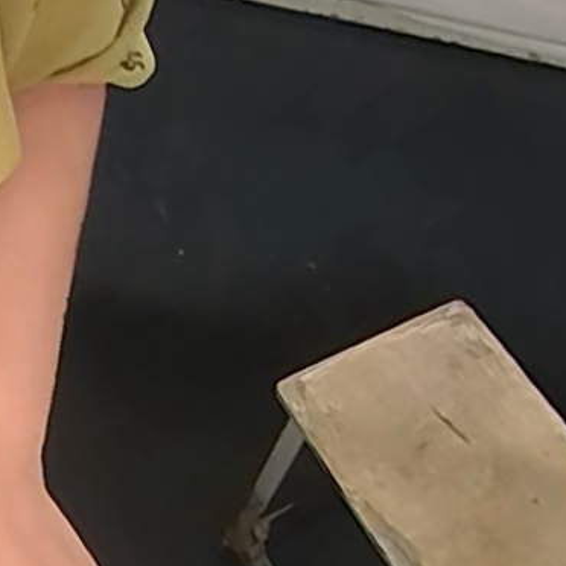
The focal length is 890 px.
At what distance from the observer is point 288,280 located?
176.5 centimetres

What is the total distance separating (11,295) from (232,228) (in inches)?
57.86

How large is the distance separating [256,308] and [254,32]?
0.544 meters

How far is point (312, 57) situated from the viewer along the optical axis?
182.5 cm

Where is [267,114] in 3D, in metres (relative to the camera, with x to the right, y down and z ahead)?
(-0.037, -0.333, 1.828)

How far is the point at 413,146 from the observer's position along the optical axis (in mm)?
1822

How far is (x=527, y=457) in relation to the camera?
0.963m

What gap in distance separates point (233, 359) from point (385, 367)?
781 millimetres

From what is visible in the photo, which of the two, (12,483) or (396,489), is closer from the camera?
(12,483)

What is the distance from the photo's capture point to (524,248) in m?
1.781

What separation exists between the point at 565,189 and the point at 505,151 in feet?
0.438

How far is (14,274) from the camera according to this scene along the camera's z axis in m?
0.333

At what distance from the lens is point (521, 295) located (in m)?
1.761

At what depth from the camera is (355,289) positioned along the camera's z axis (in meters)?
1.766

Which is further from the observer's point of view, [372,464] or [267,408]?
[267,408]

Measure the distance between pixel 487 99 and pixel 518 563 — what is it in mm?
1120

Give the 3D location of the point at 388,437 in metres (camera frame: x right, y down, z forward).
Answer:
(0.106, 0.160, 0.933)

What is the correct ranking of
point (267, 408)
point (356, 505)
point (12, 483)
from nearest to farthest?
1. point (12, 483)
2. point (356, 505)
3. point (267, 408)

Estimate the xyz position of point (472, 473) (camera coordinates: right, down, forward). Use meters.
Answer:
(0.189, 0.195, 0.931)

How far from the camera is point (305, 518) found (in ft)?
4.242

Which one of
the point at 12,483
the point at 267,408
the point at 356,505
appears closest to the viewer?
the point at 12,483

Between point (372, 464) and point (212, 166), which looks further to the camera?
point (212, 166)

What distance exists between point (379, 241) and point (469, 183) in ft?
0.648
